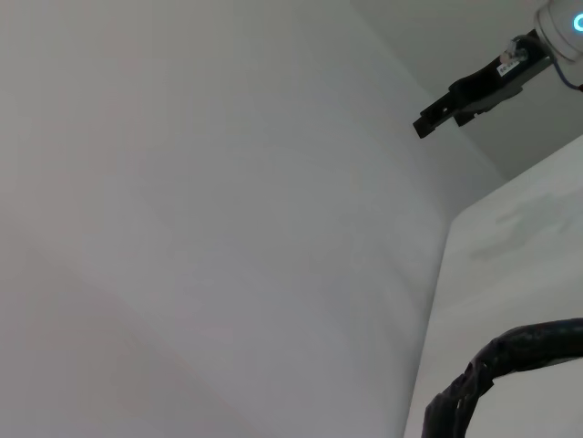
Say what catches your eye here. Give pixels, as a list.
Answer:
- handle (510, 360)

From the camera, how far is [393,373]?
0.59 metres

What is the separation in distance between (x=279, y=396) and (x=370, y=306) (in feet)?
0.60

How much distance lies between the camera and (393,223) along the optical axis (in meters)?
0.72

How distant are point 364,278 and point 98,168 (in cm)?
32.1

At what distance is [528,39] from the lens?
43.6 cm

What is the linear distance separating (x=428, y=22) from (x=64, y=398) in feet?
2.48

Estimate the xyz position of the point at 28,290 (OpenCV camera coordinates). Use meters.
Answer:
(-0.164, 0.044, 0.359)

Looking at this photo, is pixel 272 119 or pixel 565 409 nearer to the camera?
pixel 565 409

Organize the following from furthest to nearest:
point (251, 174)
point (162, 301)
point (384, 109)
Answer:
point (384, 109) > point (251, 174) > point (162, 301)

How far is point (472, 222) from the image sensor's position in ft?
2.65

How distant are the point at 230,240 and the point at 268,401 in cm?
14.4

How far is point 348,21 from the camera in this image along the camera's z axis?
2.838ft

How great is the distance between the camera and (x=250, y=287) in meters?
0.50

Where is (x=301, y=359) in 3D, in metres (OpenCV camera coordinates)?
(0.014, 0.125, 0.506)

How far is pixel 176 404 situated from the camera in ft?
1.30

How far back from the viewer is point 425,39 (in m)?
0.88

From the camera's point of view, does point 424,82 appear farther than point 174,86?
Yes
